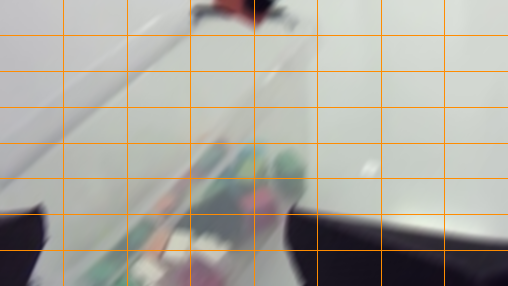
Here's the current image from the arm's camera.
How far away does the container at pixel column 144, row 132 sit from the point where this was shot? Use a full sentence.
The z-distance from the camera to the container at pixel column 144, row 132 is 39.3 centimetres.
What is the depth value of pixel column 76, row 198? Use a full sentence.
Pixel column 76, row 198 has a depth from the camera of 33.8 centimetres.
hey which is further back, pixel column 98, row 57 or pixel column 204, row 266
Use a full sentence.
Between pixel column 98, row 57 and pixel column 204, row 266, the greater distance from the camera belongs to pixel column 98, row 57.
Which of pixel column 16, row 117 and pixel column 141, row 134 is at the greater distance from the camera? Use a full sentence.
Of pixel column 16, row 117 and pixel column 141, row 134, the one sitting further away is pixel column 16, row 117.
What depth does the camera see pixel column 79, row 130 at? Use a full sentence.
Seen from the camera, pixel column 79, row 130 lies at a depth of 33.3 centimetres.
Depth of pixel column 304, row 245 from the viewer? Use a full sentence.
From the lens, pixel column 304, row 245 is about 10.2 centimetres away.
